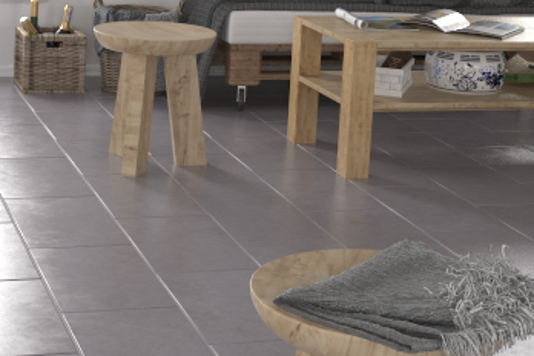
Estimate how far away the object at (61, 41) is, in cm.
613.6
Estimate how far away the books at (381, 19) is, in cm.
511.2
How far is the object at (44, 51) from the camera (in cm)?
600.0
